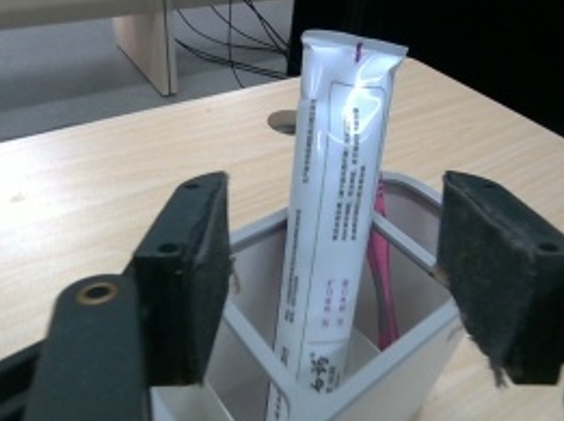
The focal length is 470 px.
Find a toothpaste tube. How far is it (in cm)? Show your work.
Pixel: (351, 63)
Edges: (290, 205), (370, 221)
Size in the image = sqrt((370 - 290)^2 + (221 - 205)^2) = 82 px
Real size ≈ 3.2 cm
Depth = focal length * real size / size in the image = 470 * 3.2 / 82 = 18.3 cm
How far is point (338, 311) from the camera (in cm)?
18.8
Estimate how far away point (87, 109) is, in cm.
159.1
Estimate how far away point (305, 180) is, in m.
0.179
